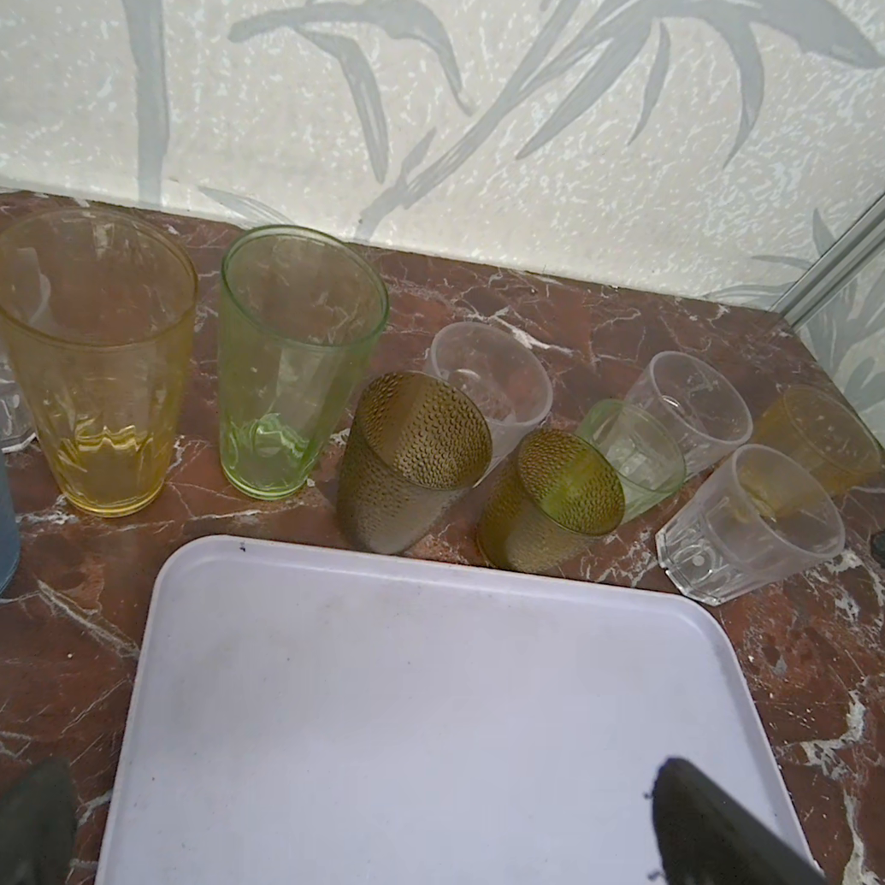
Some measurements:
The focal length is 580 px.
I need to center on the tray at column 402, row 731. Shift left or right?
I'm going with right.
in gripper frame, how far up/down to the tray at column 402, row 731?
It's 17.3 cm down.
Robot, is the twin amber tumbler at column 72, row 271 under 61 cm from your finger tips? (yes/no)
Yes.
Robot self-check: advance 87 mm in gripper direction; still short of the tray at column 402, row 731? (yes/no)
Yes.
